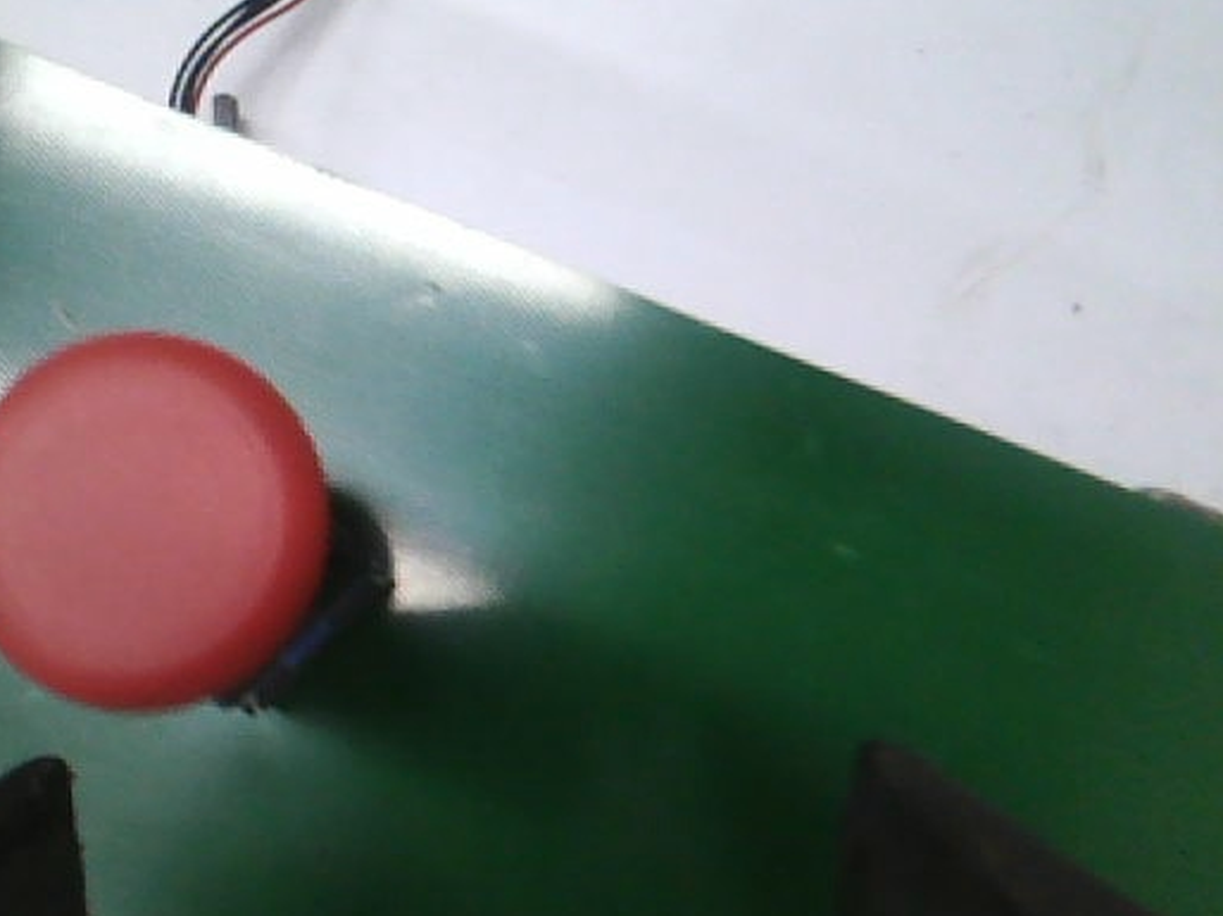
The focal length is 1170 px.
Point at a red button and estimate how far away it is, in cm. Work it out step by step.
Position in the image: (141, 503)
Endpoints: (140, 334), (140, 707)
Apparent span = 707 - 334 = 373 px
True span: about 2.9 cm
Depth = focal length * true span / apparent span = 1170 * 2.9 / 373 = 9.1 cm
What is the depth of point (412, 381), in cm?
19.6
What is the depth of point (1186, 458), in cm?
26.7
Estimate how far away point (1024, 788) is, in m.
0.192
